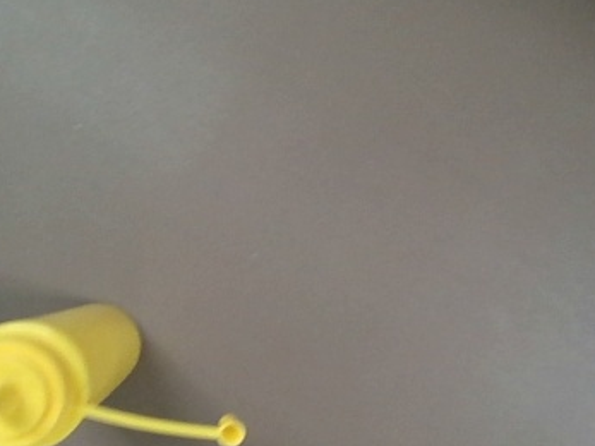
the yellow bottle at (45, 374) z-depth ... 22.9 centimetres.
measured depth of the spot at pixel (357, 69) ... 39.0 centimetres.
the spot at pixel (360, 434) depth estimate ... 37.5 centimetres.
